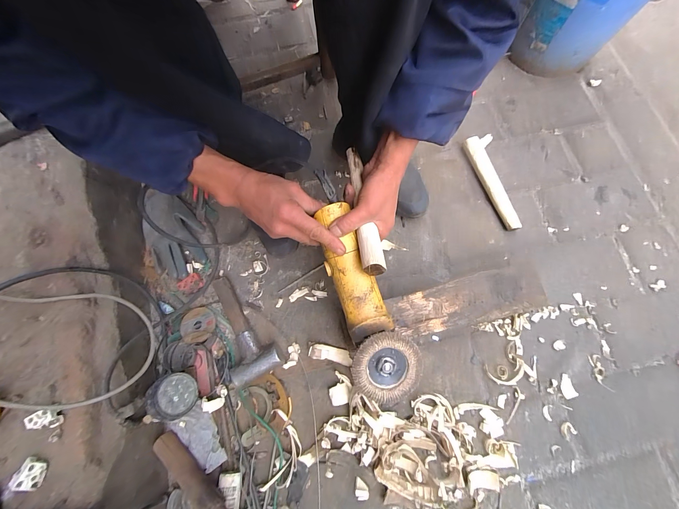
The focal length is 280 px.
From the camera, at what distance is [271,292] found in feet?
1.858

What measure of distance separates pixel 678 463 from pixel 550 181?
0.545m

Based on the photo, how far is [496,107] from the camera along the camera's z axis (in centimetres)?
68.6

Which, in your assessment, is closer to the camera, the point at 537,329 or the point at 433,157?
the point at 537,329

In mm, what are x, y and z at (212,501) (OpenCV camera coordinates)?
(-185, 363, 417)

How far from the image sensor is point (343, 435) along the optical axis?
0.494 metres

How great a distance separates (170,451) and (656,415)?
83.3 cm

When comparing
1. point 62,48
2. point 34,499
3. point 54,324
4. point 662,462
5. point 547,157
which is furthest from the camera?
point 547,157

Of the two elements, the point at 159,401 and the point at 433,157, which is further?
the point at 433,157

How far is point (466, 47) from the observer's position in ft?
1.003

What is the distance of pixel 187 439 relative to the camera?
47.2 cm

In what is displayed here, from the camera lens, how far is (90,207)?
468 millimetres

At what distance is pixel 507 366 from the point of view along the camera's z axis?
52.0 centimetres

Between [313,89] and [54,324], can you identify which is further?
[313,89]

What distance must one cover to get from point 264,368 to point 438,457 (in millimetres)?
339

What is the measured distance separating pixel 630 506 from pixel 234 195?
0.795 metres

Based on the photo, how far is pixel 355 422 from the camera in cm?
49.9

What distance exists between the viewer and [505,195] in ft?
1.923

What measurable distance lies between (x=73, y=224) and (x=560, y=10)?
99.7cm

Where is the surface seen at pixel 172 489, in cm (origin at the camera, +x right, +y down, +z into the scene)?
(-27.5, 38.7, 46.9)

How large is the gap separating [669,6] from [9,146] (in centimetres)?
194.9

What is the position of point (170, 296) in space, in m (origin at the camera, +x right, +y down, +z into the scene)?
(-0.334, 0.084, 0.565)

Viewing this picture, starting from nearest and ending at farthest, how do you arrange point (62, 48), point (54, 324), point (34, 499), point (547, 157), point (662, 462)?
point (62, 48)
point (34, 499)
point (54, 324)
point (662, 462)
point (547, 157)
